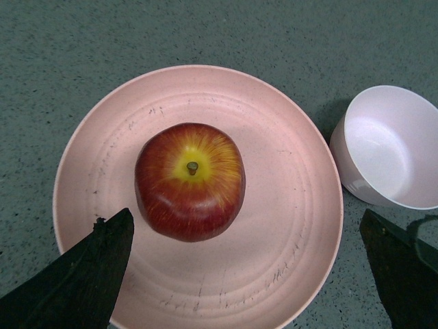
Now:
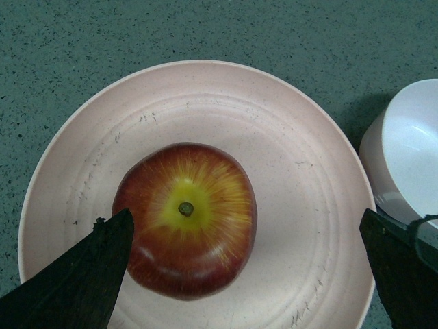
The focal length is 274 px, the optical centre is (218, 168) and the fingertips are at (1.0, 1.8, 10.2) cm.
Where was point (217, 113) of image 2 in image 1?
[213, 109]
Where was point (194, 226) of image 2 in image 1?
[199, 179]
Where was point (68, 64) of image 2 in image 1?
[89, 66]
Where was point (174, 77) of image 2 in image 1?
[179, 78]
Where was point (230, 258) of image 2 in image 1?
[226, 202]
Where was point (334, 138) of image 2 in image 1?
[308, 130]
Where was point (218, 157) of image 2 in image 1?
[216, 132]
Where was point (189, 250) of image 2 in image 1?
[194, 195]
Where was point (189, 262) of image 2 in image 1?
[195, 203]
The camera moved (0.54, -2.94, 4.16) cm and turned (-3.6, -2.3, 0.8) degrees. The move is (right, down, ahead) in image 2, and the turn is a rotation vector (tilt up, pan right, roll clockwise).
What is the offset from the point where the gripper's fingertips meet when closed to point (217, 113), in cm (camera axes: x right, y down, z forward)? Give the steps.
Match in image 1: (213, 109)
Lens distortion: small
Without the rotation = (213, 109) rotated by (3.6, 2.3, -0.8) degrees = (223, 91)
Disparity in y = 91 - 113 = -22 px
Pixels from centre = 91 - 168 = -77 px
Depth = (focal length × move down - pixels from centre × move ahead) / disparity = (274 × (-2.94) - (-77) × 4.16) / (-22) = (-805.56 - (-320.32)) / (-22) = -485.24 / (-22) = 22.1 cm
Right of the camera = (x - centre x) × depth / focal length = (217 - 218) × 22.1 / 274 = -0.1 cm
Down from the camera = (y - centre y) × depth / focal length = (113 - 168) × 22.1 / 274 = -4.4 cm
From the fingertips = (right, down, depth) - fingertips = (-0.1, -4.4, 22.1) - (1.0, 1.8, 10.2) = (-1.1, -6.2, 11.9) cm
Between the fingers? no
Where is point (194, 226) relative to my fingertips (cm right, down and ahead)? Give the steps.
Match in image 1: (199, 179)
Lens distortion: small
Without the rotation = (199, 179) rotated by (3.6, 2.3, -0.8) degrees = (210, 162)
Disparity in y = 162 - 226 = -64 px
Pixels from centre = 162 - 168 = -6 px
Depth = (focal length × move down - pixels from centre × move ahead) / disparity = (274 × (-2.94) - (-6) × 4.16) / (-64) = (-805.56 - (-24.96)) / (-64) = -780.6 / (-64) = 12.2 cm
Right of the camera = (x - centre x) × depth / focal length = (194 - 218) × 12.2 / 274 = -1.1 cm
Down from the camera = (y - centre y) × depth / focal length = (226 - 168) × 12.2 / 274 = 2.6 cm
From the fingertips = (right, down, depth) - fingertips = (-1.1, 2.6, 12.2) - (1.0, 1.8, 10.2) = (-2.1, 0.8, 2.0) cm
Between the fingers? maybe
